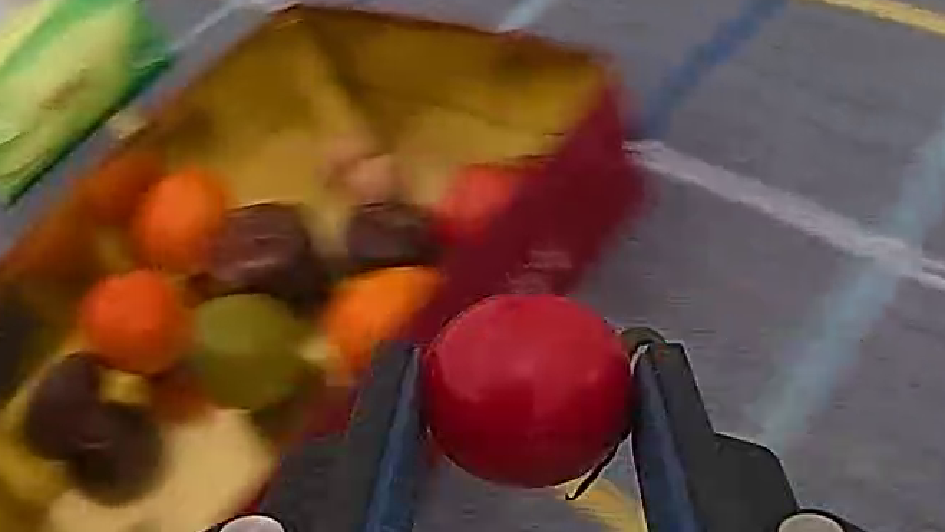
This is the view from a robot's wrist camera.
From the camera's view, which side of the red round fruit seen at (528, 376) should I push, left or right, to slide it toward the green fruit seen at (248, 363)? right
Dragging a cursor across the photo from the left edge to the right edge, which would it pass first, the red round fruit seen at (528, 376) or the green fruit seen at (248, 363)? the green fruit
